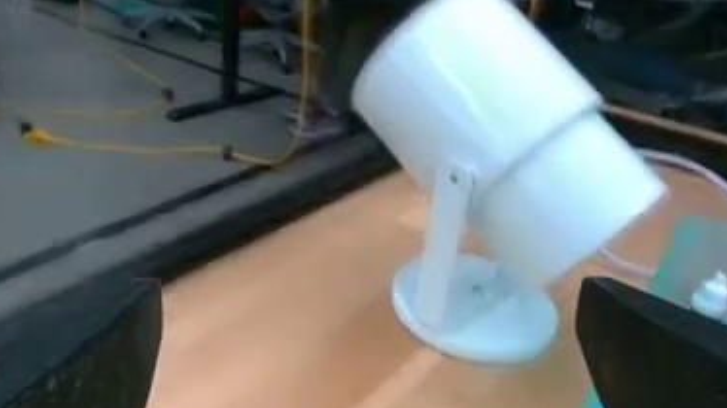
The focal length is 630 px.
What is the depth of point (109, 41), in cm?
374.9
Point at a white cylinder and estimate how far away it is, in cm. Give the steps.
Position in the image: (471, 96)
Opposite edges: (399, 25), (607, 241)
Size in pixels = √((607 - 399)² + (241 - 25)²) = 300 px
Actual size ≈ 14.9 cm
Distance = focal length × actual size / size in pixels = 630 × 14.9 / 300 = 31.3 cm
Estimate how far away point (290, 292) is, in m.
0.407
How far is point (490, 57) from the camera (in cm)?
31.7
